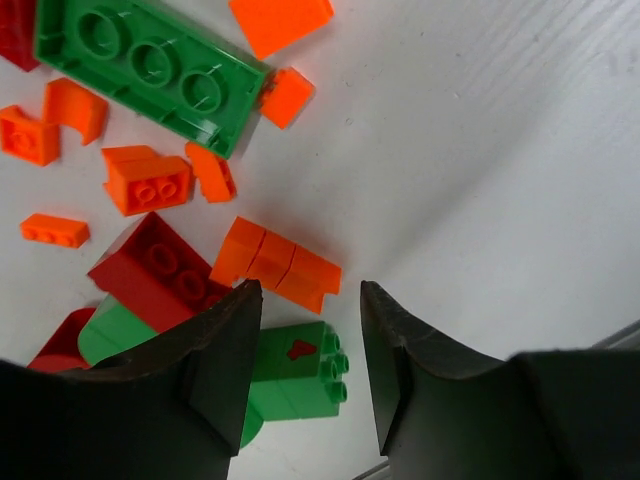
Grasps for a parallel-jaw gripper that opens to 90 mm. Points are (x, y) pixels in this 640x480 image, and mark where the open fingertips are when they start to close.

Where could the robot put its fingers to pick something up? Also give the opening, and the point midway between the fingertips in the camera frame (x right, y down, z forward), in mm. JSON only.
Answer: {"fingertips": [[49, 198], [66, 255]], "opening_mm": 31, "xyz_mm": [-115, -8, 169]}

